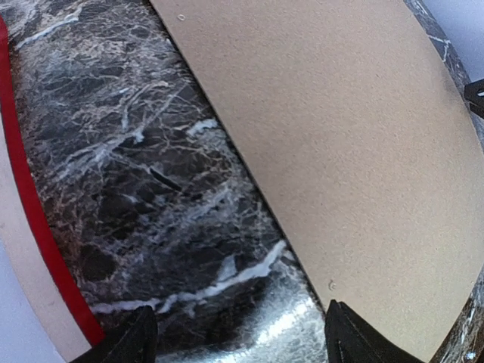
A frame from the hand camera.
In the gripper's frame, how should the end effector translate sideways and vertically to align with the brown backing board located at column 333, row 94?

right: 6.0 cm; up: 7.7 cm

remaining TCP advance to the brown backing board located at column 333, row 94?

9.8 cm

